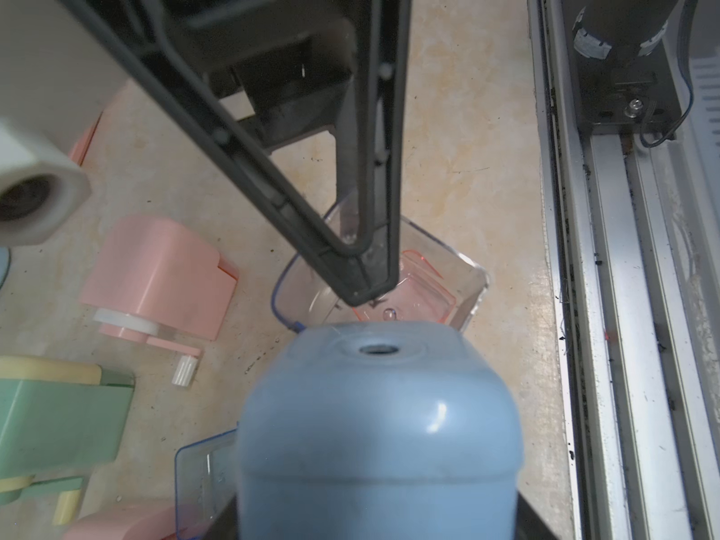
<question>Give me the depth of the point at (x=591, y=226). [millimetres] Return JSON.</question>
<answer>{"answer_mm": 226}</answer>
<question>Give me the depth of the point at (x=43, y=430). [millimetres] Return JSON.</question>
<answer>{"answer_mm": 177}</answer>
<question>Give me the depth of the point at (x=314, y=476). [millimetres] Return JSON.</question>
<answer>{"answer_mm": 42}</answer>
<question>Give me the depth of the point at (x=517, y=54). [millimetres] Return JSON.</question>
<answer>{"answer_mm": 306}</answer>
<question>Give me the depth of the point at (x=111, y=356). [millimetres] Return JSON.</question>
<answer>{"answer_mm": 251}</answer>
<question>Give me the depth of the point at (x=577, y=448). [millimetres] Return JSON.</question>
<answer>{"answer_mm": 173}</answer>
